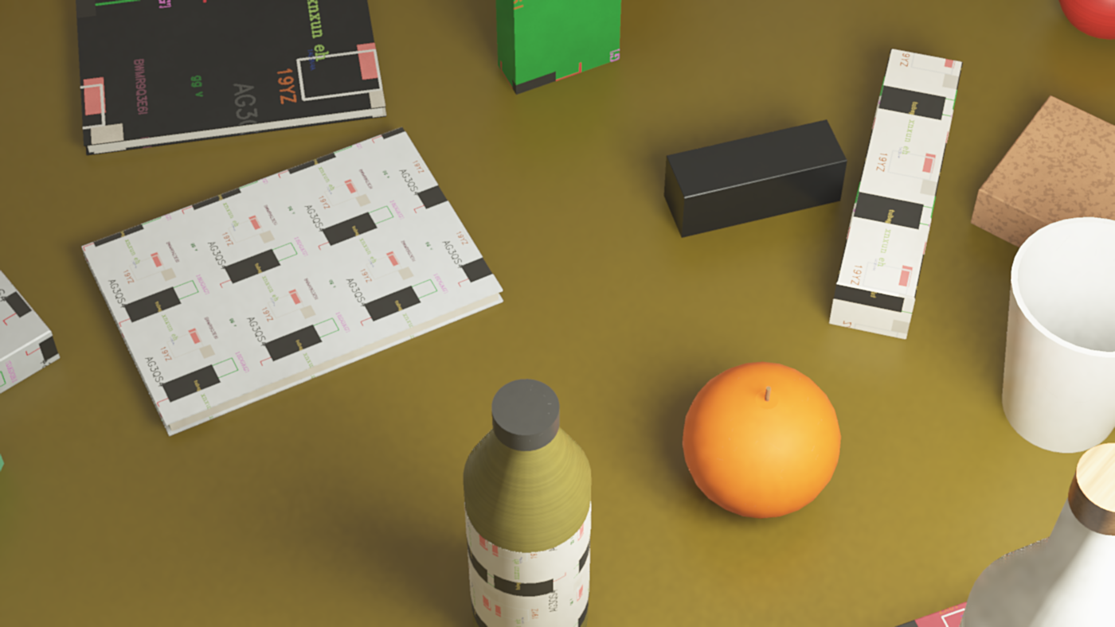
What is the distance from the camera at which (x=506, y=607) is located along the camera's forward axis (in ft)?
3.354

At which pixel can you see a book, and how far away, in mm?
[289,278], 1200 mm

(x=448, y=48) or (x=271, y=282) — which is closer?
(x=271, y=282)

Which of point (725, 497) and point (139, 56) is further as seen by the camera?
point (139, 56)

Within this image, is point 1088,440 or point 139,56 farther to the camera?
point 139,56

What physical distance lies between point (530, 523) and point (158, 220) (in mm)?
377

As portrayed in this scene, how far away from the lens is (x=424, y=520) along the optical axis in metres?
1.118

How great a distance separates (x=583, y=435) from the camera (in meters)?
1.150

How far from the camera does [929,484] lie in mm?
1132

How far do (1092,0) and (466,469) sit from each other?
549 mm

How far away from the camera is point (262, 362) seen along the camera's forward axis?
45.90 inches

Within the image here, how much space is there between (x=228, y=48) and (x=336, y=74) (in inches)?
2.84

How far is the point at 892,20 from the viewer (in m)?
1.336

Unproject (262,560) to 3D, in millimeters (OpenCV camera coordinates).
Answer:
(-154, 129, 1104)

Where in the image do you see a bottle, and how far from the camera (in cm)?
(528,515), 95.6 cm

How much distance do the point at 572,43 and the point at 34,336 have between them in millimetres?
367

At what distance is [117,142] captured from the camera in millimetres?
1265

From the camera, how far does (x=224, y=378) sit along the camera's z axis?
115.9cm

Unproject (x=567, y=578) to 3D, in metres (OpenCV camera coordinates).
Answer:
(0.005, 0.126, 1.008)
